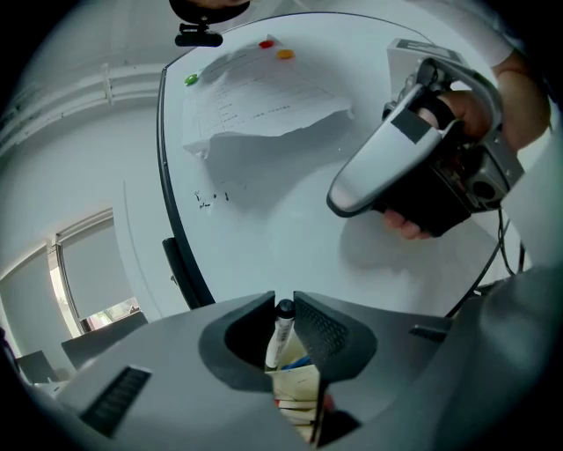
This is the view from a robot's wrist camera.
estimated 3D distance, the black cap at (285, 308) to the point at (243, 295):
6.4 cm
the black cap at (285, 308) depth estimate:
10.3 cm
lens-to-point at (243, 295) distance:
14.3 cm
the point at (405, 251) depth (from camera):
12.0 cm
